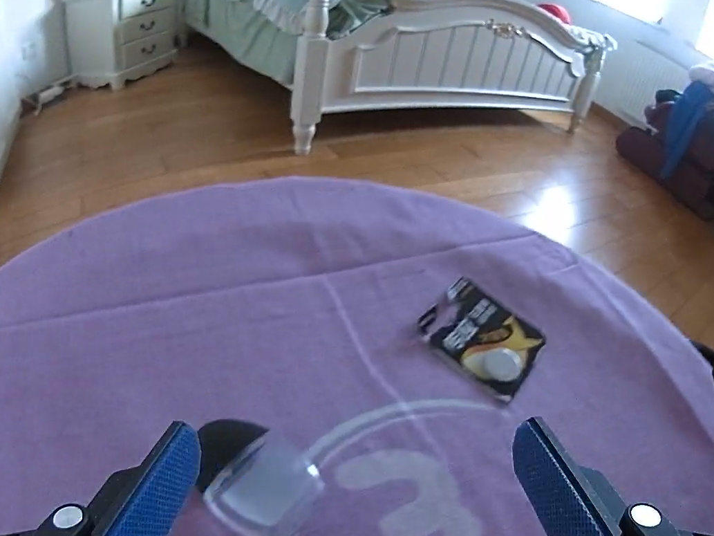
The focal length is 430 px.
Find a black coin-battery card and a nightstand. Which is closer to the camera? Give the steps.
Black coin-battery card: at (484, 339), depth ≈ 22.1 cm
Nightstand: at (128, 28), depth ≈ 167.9 cm
Depths: 22.1 < 167.9
Closer: black coin-battery card
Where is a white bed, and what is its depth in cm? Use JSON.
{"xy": [418, 35], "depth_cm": 132.8}
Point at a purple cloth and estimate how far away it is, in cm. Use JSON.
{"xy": [72, 353], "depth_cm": 17.2}
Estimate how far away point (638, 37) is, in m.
2.149
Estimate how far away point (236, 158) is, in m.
1.391
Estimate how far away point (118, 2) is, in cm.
150.9
